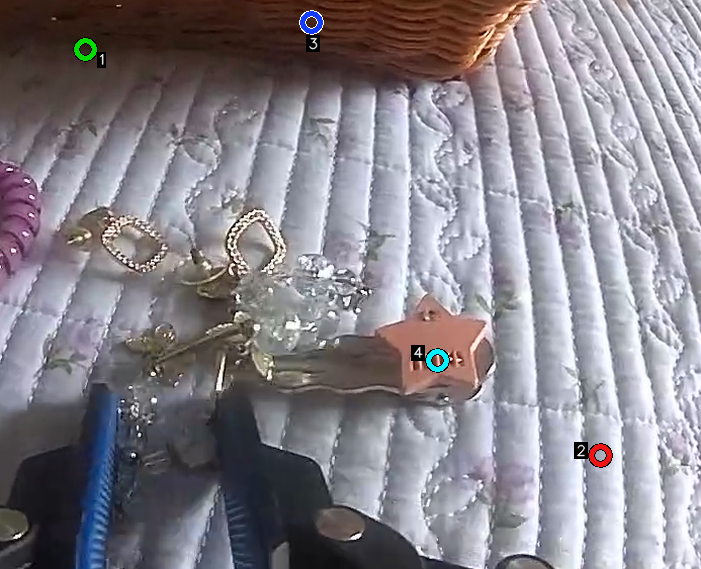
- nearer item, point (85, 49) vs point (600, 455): Point (600, 455)
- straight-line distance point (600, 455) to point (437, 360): 5 cm
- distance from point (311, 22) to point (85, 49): 8 cm
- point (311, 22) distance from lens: 18 cm
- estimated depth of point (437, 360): 13 cm
